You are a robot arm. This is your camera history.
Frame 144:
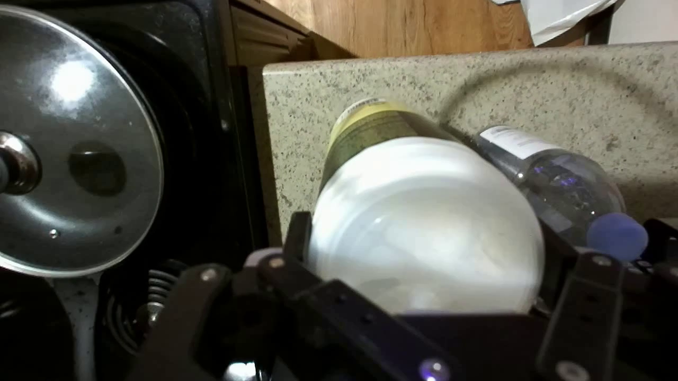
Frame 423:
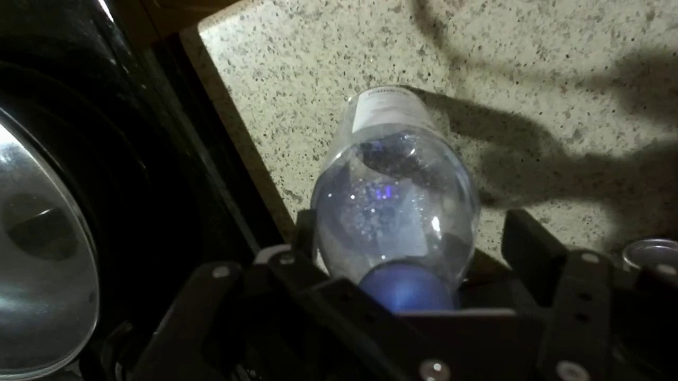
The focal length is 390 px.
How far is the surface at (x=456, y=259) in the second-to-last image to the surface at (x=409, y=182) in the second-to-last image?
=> 3.0 cm
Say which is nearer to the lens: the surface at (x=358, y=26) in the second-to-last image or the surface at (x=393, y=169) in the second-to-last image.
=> the surface at (x=393, y=169) in the second-to-last image
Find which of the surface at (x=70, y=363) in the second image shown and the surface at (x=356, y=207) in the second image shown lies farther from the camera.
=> the surface at (x=70, y=363) in the second image shown
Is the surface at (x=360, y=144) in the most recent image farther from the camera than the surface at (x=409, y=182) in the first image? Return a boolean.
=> true
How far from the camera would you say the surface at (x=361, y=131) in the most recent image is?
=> 19.0 cm
